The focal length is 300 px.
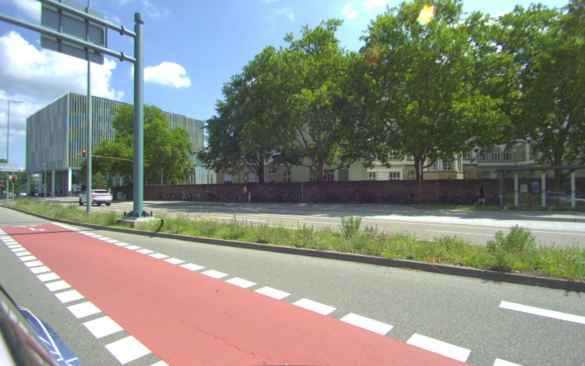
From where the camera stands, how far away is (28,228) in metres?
11.8

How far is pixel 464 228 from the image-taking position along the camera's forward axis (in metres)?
12.3

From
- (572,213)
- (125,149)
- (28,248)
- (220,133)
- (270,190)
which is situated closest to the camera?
(28,248)

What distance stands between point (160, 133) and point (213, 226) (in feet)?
137

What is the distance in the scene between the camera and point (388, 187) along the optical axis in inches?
1144

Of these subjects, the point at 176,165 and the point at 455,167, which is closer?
the point at 455,167

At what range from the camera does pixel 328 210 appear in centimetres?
2331

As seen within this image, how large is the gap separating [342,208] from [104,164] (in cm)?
3790

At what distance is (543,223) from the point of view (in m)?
13.9

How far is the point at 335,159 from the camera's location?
4227 centimetres

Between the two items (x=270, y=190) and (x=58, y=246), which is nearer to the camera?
(x=58, y=246)

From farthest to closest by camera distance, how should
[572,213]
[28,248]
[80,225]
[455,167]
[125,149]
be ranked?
[455,167] > [125,149] > [572,213] > [80,225] > [28,248]

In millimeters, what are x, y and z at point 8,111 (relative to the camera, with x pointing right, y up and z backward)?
(-33901, 8294, -36803)

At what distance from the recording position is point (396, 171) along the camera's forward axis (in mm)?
56707

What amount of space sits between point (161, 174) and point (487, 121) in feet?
152

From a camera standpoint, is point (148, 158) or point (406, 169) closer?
point (148, 158)

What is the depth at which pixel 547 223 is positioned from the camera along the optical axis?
13863 millimetres

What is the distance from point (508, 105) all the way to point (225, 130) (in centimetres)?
2526

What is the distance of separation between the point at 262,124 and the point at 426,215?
19.3 meters

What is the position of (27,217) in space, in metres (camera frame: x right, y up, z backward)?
(-14.23, -1.89, -16.63)

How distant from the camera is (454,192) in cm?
2693

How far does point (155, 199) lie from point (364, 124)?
3487cm

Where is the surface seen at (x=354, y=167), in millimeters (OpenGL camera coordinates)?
(9188, 1924, -42008)
